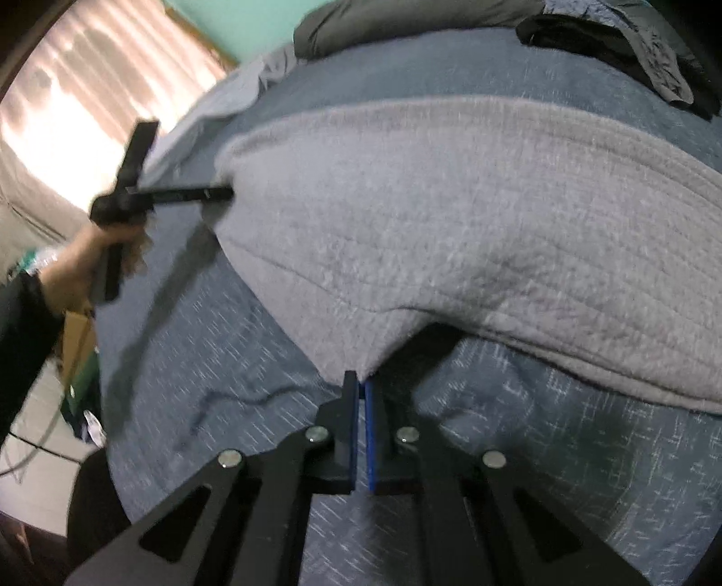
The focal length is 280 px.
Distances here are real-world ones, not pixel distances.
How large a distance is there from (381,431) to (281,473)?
0.035 m

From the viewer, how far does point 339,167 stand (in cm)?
19.5

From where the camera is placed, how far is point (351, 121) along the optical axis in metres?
0.220

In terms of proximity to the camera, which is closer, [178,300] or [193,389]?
[193,389]

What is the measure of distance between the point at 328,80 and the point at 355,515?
726 mm

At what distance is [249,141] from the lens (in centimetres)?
28.3

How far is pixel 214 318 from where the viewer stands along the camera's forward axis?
23.2 centimetres

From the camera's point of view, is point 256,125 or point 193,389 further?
point 256,125

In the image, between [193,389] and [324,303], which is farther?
[193,389]

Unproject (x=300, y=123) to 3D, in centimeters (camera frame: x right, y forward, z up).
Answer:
(-6.5, 25.3, 20.2)

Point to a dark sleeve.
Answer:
(22, 343)

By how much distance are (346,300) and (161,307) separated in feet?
1.013

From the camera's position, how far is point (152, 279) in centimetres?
36.2

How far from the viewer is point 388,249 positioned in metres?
0.128

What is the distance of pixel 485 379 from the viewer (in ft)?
0.369

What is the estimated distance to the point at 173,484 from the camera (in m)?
0.156

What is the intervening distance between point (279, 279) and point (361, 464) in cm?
12.2

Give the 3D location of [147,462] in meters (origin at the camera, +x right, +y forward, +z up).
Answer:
(-0.220, 0.184, -0.165)
